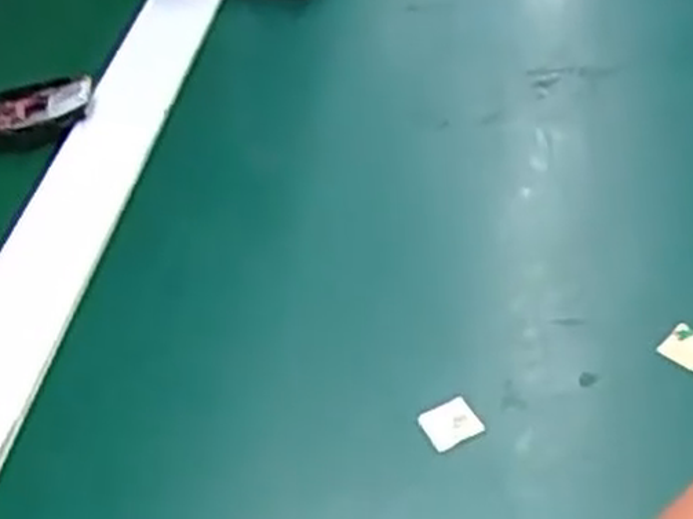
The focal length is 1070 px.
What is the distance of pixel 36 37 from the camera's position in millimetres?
1051

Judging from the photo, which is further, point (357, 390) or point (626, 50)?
point (626, 50)

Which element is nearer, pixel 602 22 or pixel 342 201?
pixel 342 201

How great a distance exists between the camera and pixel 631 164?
40.1cm

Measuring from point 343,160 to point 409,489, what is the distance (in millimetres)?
161

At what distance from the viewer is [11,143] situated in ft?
1.567

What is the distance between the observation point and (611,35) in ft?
1.525

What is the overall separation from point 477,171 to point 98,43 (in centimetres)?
68.6

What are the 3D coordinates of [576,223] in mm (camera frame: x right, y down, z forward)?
(83, -13, 381)

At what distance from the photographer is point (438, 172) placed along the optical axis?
1.370 feet

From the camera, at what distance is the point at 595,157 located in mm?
409

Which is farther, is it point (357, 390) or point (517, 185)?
point (517, 185)

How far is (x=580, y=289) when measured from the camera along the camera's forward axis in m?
0.355

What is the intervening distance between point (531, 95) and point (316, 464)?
20.0 cm

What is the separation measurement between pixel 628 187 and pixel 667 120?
0.145 feet

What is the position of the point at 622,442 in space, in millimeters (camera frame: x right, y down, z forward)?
(80, 53, 309)

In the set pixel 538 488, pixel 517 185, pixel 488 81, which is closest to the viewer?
pixel 538 488

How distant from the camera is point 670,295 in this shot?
0.347 metres

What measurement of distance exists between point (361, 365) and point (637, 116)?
0.537 ft

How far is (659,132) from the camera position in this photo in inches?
16.20

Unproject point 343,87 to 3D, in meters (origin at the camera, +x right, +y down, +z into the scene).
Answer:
(-0.001, -0.075, 0.465)

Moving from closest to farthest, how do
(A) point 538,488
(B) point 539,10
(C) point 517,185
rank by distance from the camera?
1. (A) point 538,488
2. (C) point 517,185
3. (B) point 539,10
